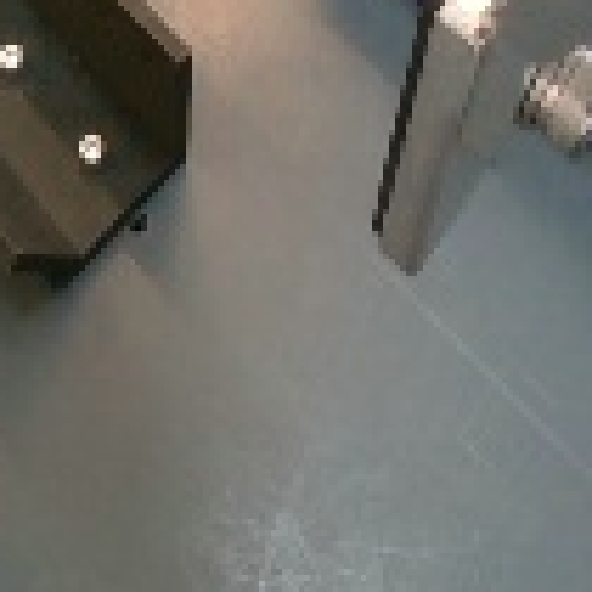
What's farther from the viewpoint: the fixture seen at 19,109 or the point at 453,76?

fixture seen at 19,109

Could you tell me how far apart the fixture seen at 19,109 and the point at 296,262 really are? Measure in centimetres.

12.0

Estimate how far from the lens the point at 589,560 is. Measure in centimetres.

31.3

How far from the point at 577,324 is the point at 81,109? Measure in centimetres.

20.0

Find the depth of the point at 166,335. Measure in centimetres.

32.2

